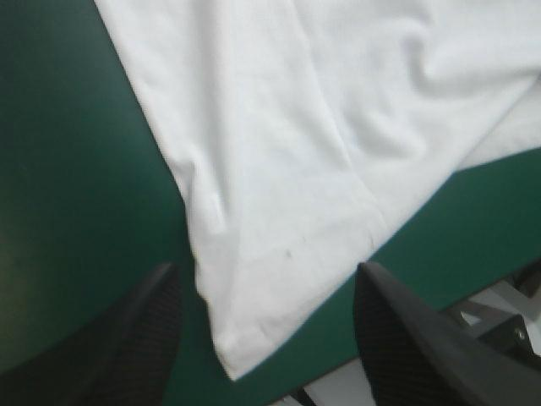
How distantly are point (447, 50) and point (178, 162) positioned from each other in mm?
182

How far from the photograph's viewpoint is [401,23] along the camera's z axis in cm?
25.8

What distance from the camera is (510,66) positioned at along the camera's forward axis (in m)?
0.280

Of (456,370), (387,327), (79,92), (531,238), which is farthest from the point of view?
(531,238)

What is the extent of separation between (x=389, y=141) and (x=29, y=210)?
8.06 inches

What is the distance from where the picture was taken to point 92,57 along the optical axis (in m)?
0.212

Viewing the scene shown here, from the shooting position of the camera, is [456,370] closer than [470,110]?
Yes

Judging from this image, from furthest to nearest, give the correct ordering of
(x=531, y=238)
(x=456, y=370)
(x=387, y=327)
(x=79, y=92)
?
1. (x=531, y=238)
2. (x=79, y=92)
3. (x=387, y=327)
4. (x=456, y=370)

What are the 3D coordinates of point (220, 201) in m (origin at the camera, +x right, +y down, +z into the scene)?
(-0.026, 0.011, 0.234)

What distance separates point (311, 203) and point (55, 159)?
141mm

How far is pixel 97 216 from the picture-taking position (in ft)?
0.722

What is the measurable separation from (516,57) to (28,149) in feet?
0.983

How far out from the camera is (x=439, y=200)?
27.4 centimetres

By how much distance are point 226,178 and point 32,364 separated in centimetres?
16.9

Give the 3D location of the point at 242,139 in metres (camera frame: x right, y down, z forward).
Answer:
(-0.014, -0.024, 0.236)

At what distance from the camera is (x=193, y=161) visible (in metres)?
0.230

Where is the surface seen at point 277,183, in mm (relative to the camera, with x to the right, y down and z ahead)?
(6, 1, 244)

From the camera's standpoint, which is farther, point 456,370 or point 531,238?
point 531,238

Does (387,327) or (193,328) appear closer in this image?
(387,327)

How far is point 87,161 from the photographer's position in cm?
21.8

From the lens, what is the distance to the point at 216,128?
23.2 cm

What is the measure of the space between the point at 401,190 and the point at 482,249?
7.4cm

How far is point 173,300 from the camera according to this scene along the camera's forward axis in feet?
0.359
